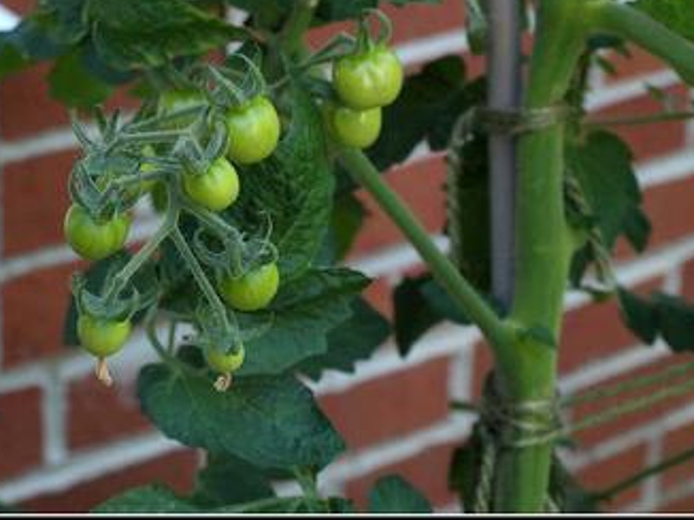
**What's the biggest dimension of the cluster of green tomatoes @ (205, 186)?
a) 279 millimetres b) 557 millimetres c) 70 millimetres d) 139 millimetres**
d

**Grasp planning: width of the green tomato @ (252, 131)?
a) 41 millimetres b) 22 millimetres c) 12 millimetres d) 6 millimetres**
b

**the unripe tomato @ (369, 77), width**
24 millimetres

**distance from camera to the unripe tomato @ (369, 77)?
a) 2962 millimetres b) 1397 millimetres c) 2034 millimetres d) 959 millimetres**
d

